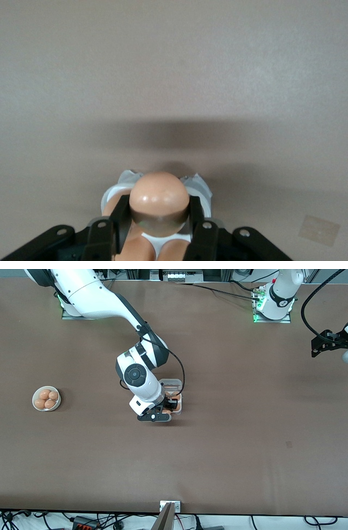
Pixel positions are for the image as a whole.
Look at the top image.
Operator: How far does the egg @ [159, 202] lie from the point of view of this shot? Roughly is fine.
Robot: 5 in
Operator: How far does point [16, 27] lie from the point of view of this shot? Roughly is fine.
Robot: 9 in
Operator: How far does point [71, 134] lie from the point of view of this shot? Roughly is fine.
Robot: 9 in
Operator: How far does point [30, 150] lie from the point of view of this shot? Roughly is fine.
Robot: 10 in
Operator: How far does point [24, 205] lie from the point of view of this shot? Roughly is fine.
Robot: 10 in
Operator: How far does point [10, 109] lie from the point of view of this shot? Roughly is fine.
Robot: 10 in
